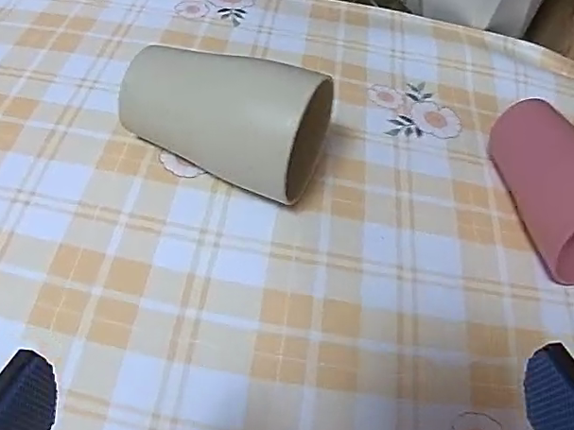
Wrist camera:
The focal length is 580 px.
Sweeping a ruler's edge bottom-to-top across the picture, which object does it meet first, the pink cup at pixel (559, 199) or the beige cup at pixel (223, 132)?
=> The pink cup
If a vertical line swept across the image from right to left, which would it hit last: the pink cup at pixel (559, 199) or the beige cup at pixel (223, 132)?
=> The beige cup
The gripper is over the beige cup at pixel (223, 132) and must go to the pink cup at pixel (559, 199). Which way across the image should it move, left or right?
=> Right
